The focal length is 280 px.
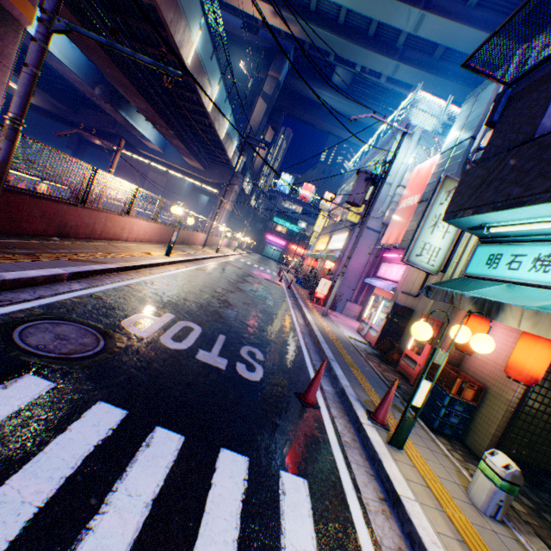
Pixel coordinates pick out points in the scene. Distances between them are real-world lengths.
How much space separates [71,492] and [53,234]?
7.60m

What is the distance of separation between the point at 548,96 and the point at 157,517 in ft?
26.4

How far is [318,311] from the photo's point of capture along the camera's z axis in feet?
49.0

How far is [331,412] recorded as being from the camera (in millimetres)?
4957

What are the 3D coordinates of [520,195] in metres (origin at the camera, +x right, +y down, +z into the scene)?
(3.89, -1.26, 4.38)

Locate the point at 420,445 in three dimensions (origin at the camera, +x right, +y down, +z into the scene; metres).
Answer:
(2.47, 2.89, 4.69)

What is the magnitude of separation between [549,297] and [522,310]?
77 centimetres

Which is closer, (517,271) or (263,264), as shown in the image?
(517,271)

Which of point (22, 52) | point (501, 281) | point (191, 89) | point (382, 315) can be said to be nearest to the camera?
point (501, 281)

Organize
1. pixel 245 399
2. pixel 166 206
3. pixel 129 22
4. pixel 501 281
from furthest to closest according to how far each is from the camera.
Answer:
pixel 166 206 > pixel 129 22 > pixel 501 281 > pixel 245 399

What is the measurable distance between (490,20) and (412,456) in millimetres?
30572

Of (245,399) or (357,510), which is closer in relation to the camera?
(357,510)

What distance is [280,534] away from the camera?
8.01ft

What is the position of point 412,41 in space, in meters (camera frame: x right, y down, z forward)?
(12.63, -21.50, 25.34)

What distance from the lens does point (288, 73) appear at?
37.4 meters

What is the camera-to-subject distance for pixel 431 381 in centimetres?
420

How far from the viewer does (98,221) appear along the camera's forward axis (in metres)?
9.14

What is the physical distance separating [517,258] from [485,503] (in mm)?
4073

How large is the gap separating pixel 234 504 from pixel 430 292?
5.59m

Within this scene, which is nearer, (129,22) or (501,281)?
(501,281)

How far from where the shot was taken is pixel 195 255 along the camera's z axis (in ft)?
53.3

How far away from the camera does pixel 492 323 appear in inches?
239

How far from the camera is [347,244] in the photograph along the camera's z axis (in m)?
18.0
